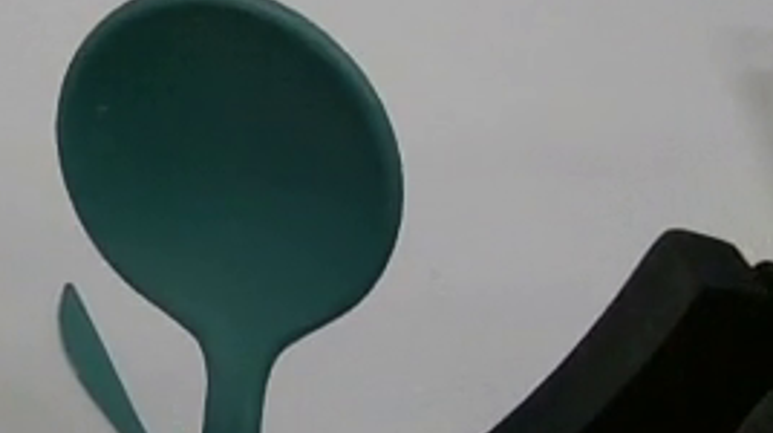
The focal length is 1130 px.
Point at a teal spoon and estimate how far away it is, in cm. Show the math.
Pixel: (229, 189)
Endpoints: (126, 280), (397, 146)
Apparent span = sqrt((397 - 126)**2 + (280 - 146)**2) = 302 px
Actual span ~ 3.6 cm
Depth = focal length * actual span / apparent span = 1130 * 3.6 / 302 = 13.5 cm
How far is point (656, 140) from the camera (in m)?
0.55
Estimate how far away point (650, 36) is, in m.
0.57
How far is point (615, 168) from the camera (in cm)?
53.3
